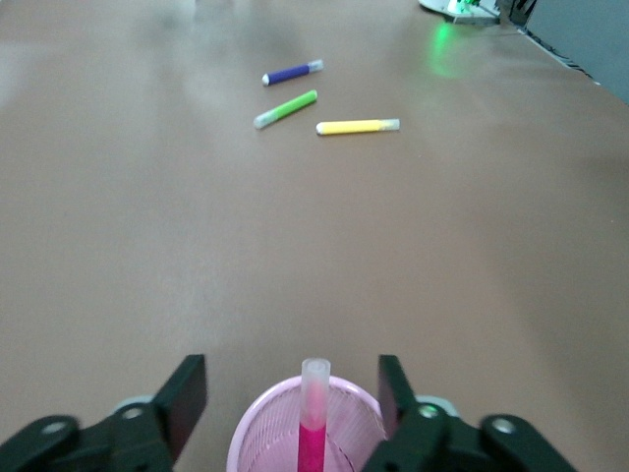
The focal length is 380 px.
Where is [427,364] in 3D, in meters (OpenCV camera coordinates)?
(0.096, 0.108, 0.331)

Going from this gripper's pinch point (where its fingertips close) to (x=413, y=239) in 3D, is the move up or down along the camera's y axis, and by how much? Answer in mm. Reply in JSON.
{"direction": "up", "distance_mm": 63}

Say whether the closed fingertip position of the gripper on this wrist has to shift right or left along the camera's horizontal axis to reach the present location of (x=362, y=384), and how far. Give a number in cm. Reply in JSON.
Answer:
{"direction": "right", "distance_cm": 4.7}

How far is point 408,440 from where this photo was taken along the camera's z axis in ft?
0.311

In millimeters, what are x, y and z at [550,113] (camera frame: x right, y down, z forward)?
(426, -231, 688)

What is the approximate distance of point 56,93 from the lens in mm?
552

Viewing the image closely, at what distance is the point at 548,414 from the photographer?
1.024ft

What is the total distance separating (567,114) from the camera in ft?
2.281

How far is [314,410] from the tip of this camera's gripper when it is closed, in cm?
5.5

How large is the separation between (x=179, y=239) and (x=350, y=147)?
0.276m

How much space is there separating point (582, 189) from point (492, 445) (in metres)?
0.569

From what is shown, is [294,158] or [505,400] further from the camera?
[294,158]

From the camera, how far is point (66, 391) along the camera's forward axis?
0.933 ft

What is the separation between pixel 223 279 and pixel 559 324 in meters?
0.335

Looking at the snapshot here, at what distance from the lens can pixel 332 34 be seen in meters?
0.819

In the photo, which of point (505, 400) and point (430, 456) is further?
point (505, 400)

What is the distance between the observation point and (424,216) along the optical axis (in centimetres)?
46.1

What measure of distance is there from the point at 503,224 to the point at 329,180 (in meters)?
0.223

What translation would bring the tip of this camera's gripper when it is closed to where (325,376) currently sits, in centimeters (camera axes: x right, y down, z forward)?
(1.5, 1.2, 4.4)

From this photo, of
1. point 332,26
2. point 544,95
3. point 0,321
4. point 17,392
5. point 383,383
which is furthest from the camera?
point 332,26

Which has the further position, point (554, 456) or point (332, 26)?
point (332, 26)

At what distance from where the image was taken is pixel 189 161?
48.2cm

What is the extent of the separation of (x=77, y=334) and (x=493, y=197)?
1.614 feet

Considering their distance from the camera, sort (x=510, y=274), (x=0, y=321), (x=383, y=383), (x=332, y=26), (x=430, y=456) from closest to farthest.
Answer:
(x=430, y=456)
(x=383, y=383)
(x=0, y=321)
(x=510, y=274)
(x=332, y=26)

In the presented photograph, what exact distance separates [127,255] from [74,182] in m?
0.137

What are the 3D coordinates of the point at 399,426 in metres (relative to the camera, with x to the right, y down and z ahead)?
(0.023, 0.052, 0.106)

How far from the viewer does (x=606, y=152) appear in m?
0.616
